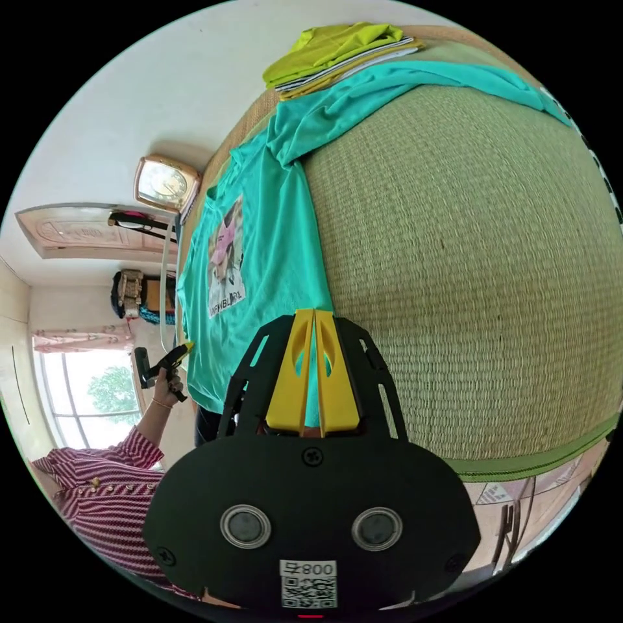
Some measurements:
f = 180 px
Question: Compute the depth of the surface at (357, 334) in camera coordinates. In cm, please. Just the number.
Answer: 9.7

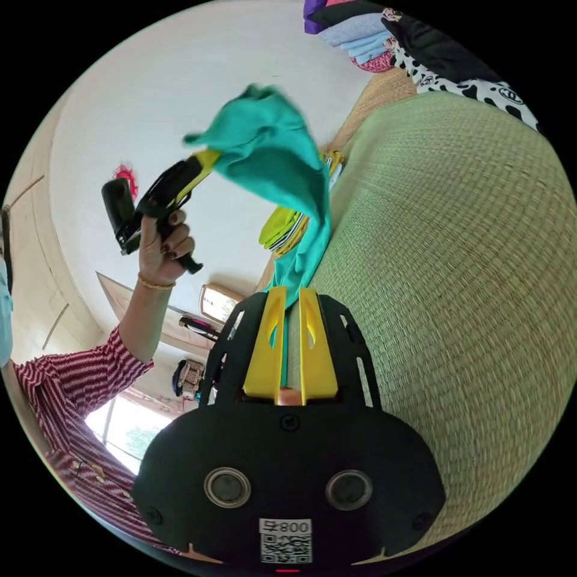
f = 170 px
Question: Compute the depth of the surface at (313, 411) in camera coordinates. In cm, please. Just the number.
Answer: 4.8

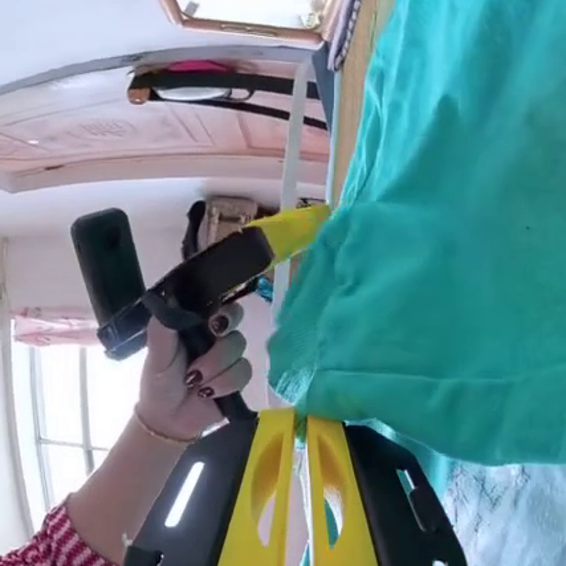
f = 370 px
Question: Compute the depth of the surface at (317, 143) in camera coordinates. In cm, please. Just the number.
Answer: 160.6

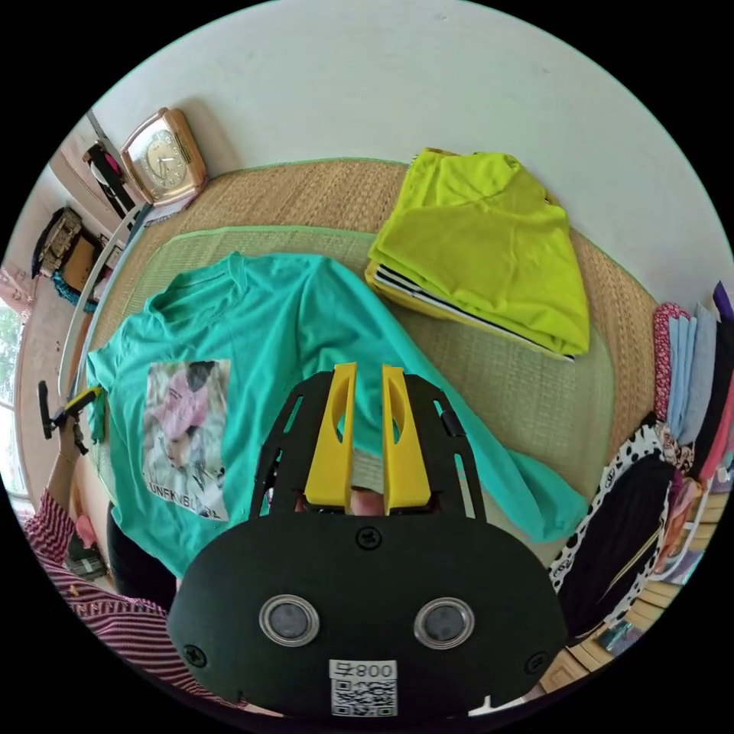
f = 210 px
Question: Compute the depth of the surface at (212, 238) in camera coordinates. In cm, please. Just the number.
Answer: 33.7

